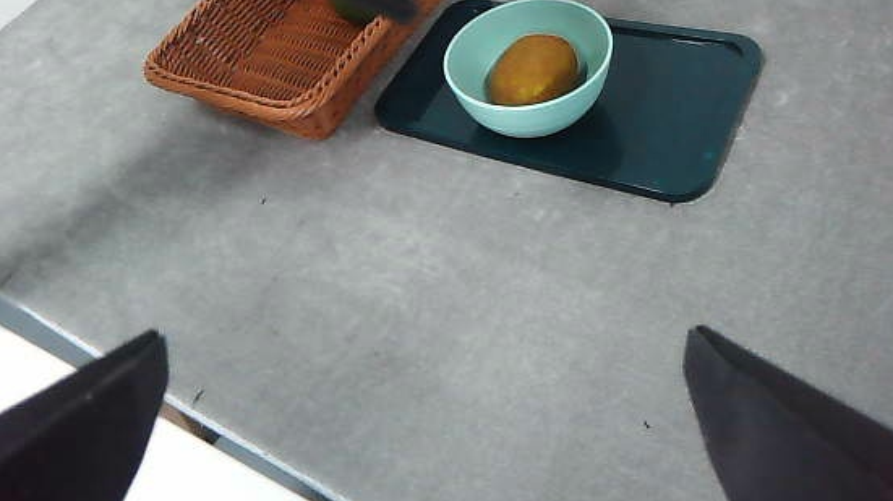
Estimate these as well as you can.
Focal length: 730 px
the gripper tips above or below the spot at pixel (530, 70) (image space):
below
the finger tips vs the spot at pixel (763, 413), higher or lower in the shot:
higher
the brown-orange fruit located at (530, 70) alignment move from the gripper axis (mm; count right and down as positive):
[74, 46]
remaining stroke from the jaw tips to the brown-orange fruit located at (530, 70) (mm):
407
